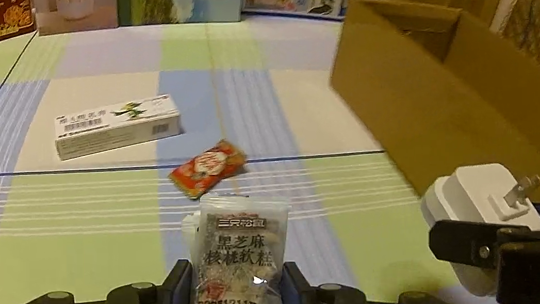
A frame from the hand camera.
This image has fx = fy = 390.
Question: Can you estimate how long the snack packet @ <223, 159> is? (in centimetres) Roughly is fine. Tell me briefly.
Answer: The estimate for the length of the snack packet @ <223, 159> is 7 cm.

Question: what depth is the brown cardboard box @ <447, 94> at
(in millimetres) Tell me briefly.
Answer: Seen from the camera, the brown cardboard box @ <447, 94> lies at a depth of 297 mm.

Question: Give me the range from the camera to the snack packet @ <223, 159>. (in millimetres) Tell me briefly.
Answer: In this image, the depth of the snack packet @ <223, 159> is roughly 353 mm.

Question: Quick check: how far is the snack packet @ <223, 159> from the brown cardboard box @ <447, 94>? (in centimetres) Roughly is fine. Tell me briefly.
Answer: distance from the snack packet @ <223, 159> to the brown cardboard box @ <447, 94> is roughly 21 cm

